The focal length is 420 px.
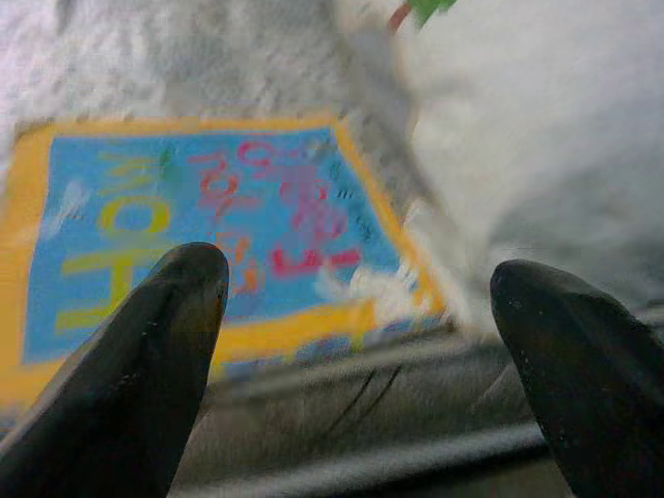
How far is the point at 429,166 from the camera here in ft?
0.691

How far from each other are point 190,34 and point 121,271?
0.223 m

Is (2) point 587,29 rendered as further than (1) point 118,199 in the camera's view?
No

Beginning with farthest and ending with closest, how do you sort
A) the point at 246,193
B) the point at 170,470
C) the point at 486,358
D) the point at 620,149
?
the point at 246,193, the point at 486,358, the point at 620,149, the point at 170,470

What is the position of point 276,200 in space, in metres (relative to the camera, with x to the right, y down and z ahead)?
(-0.031, -0.026, 0.226)

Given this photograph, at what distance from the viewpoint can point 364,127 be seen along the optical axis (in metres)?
0.284

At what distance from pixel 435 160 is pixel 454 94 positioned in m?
0.031

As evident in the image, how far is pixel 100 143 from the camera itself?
23.3cm

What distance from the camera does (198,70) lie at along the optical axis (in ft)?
0.975

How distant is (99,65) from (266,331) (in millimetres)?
224

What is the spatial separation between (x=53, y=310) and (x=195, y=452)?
0.268 feet

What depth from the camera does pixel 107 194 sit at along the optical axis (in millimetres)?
211

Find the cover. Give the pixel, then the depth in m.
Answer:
(209, 219), 0.210 m

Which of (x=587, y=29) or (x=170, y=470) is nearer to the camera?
(x=170, y=470)

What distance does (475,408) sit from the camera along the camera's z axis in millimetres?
203

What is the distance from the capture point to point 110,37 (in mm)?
302

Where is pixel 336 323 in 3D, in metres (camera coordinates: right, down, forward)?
(0.001, 0.033, 0.188)

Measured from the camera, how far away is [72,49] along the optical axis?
0.937 feet
